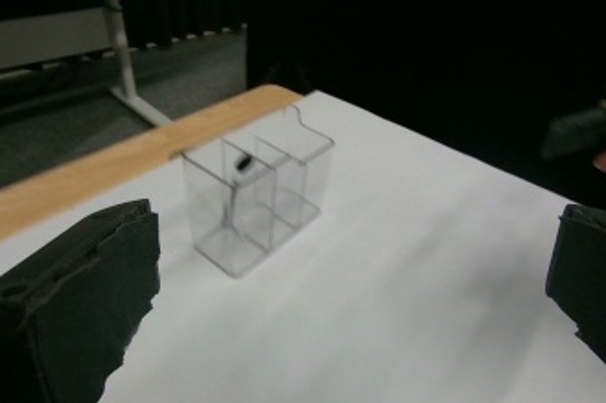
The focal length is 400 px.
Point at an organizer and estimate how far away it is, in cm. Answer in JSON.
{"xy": [275, 192], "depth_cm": 32.3}
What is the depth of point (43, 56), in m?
1.448
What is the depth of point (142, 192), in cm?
41.5
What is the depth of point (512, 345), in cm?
32.7
